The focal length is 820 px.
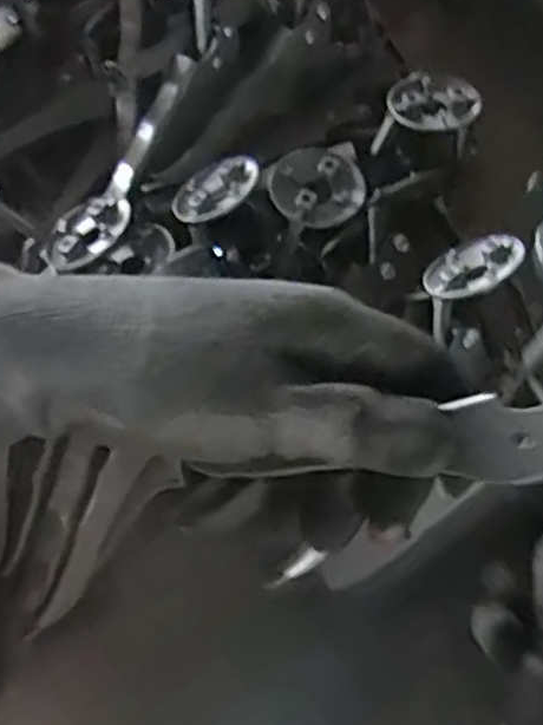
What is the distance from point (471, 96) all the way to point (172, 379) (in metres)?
0.243

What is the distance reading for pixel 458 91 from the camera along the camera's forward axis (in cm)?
37.9

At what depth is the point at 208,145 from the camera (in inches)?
16.34

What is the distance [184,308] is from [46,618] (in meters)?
0.187

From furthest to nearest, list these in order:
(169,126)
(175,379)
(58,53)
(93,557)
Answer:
(58,53), (169,126), (93,557), (175,379)

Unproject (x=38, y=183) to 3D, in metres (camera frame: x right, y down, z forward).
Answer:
(-0.121, -0.093, 0.437)

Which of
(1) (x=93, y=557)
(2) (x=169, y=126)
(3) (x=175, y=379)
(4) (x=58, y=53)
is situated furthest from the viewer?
(4) (x=58, y=53)

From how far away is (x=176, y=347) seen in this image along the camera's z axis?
21.3 cm

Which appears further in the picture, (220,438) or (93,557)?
(93,557)

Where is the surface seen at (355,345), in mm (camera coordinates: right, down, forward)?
(24, -5, 230)

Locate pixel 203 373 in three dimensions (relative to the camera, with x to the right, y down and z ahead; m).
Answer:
(-0.017, 0.003, 0.212)

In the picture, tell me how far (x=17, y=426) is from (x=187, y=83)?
0.762 ft

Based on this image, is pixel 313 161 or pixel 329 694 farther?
pixel 329 694

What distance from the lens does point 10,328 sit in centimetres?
21.7

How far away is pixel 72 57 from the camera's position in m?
0.469

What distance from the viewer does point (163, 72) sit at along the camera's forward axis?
416 mm

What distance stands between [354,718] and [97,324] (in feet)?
1.017

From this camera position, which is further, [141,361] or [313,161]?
[313,161]

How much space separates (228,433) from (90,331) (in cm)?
4.4

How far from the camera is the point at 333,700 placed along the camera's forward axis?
0.440 metres

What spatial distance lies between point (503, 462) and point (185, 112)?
264 millimetres

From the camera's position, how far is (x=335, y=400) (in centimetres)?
21.5

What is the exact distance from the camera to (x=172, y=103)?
410 millimetres
